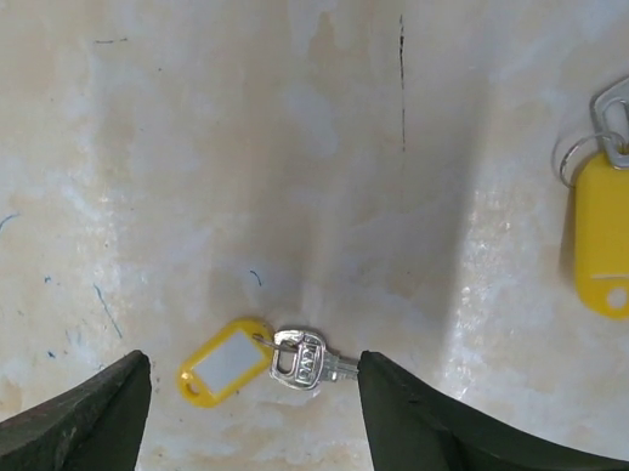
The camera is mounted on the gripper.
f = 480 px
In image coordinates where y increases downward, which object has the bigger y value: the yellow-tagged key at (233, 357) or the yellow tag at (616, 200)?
the yellow-tagged key
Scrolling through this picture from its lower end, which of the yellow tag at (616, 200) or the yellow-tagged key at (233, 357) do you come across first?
the yellow-tagged key
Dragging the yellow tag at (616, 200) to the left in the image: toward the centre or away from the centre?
toward the centre
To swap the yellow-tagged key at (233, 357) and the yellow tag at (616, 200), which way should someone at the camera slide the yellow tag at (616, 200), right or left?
left
